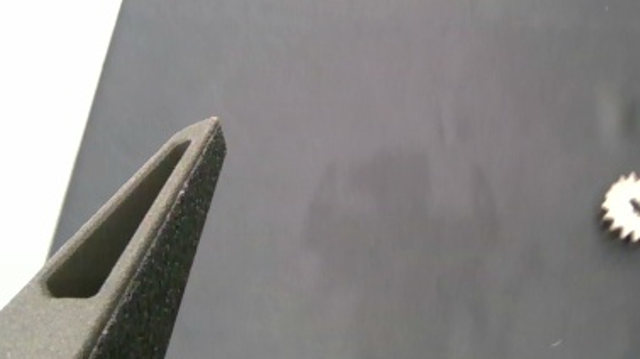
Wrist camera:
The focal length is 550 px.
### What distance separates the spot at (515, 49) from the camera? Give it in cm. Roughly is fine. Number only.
44

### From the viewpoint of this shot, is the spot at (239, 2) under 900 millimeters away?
Yes.

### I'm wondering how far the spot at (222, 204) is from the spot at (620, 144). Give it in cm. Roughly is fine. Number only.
30

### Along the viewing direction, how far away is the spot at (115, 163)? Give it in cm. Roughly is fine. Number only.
44

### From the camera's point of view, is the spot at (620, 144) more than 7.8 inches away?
Yes.

